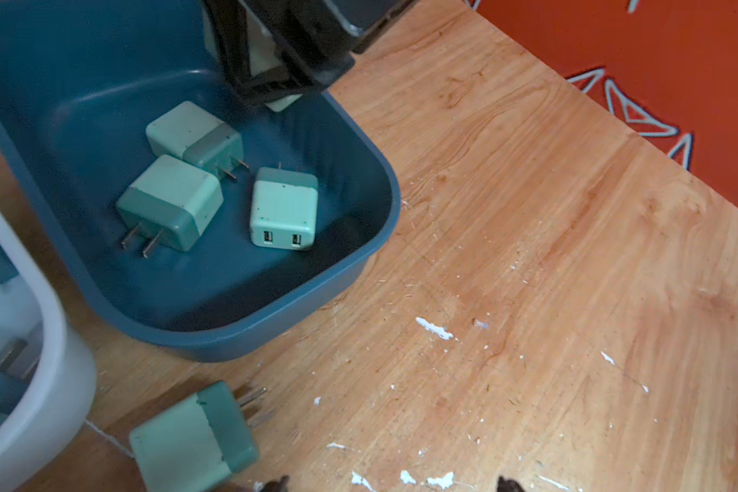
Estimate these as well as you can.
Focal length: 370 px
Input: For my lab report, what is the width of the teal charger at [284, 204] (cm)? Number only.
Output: 4
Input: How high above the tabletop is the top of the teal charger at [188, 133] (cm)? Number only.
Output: 3
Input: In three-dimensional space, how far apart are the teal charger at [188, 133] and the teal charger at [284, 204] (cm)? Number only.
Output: 8
